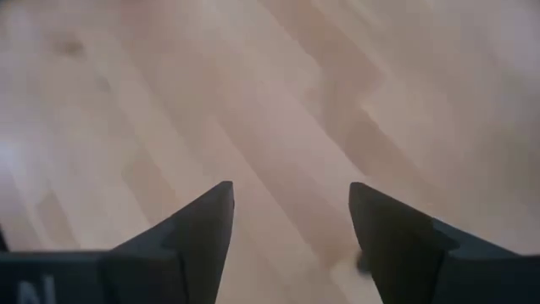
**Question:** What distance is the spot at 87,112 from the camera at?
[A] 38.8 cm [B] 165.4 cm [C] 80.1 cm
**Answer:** [A]

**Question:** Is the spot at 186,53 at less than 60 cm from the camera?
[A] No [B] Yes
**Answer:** [B]

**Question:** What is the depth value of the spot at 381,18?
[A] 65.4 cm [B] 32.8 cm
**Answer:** [B]

